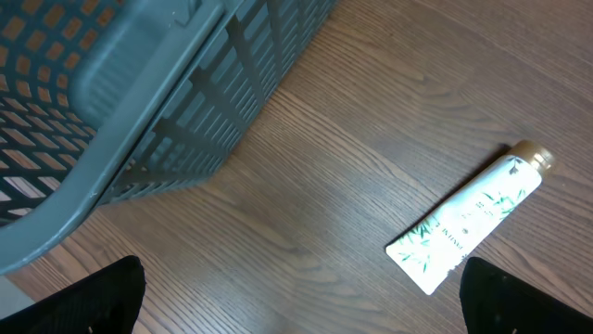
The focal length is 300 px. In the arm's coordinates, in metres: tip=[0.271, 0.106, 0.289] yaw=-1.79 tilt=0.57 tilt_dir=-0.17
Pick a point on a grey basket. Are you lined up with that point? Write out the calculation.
Grey basket: at (124, 125)
Where the gripper would land: (303, 221)
Error right in the picture ≈ -0.080 m
Error up in the picture ≈ 0.057 m
Picture right, in the arm's axes = (cos(yaw), sin(yaw)) = (cos(-1.79), sin(-1.79)) = (-0.217, -0.976)
Picture up, in the arm's axes = (-sin(yaw), cos(yaw)) = (0.976, -0.217)
Move = error right · picture right + error up · picture up = -0.080 · (-0.217, -0.976) + 0.057 · (0.976, -0.217) = (0.073, 0.066) m
Target = tip + move = (0.271, 0.106) + (0.073, 0.066) = (0.344, 0.172) m
Distance to move = √(0.073² + 0.066²) = 0.098 m
Lined up (within 0.02 m)? 0.098 ≥ 0.02, so no
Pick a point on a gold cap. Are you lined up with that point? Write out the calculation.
Gold cap: at (528, 149)
Where the gripper would land: (303, 221)
Error right in the picture ≈ 0.262 m
Error up in the picture ≈ 0.087 m
Picture right, in the arm's axes = (cos(yaw), sin(yaw)) = (cos(-1.79), sin(-1.79)) = (-0.217, -0.976)
Picture up, in the arm's axes = (-sin(yaw), cos(yaw)) = (0.976, -0.217)
Move = error right · picture right + error up · picture up = 0.262 · (-0.217, -0.976) + 0.087 · (0.976, -0.217) = (0.028, -0.275) m
Target = tip + move = (0.271, 0.106) + (0.028, -0.275) = (0.299, -0.169) m
Distance to move = √(0.028² + (-0.275)²) = 0.276 m
Lined up (within 0.02 m)? 0.276 ≥ 0.02, so no
